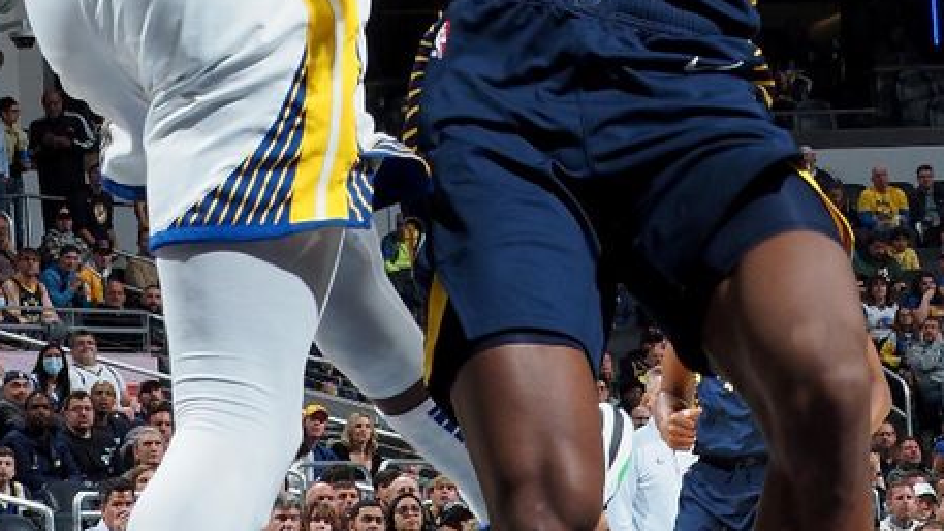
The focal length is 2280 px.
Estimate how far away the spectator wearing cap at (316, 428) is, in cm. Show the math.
Edge pixels: (315, 402), (313, 459)
True span ≈ 34.2 cm
Span in pixels = √((315 - 313)² + (459 - 402)²) = 57 px
Depth = focal length × true span / span in pixels = 2280 × 34.2 / 57 = 1368.0 cm
